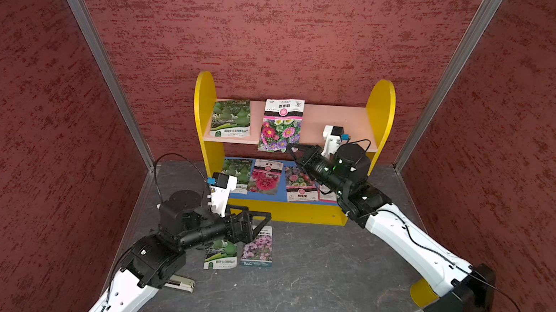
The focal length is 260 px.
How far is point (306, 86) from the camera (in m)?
0.959
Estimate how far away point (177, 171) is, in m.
1.203
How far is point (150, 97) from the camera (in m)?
0.997
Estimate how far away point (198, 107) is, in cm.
67.3
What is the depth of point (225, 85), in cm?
95.6
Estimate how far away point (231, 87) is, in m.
0.963
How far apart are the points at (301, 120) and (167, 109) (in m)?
0.597
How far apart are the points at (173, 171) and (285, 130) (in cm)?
68.1
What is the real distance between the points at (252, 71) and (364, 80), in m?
0.406
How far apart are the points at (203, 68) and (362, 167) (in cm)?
67.8
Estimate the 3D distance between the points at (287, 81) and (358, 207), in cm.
59.6
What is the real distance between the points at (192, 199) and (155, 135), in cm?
79.8
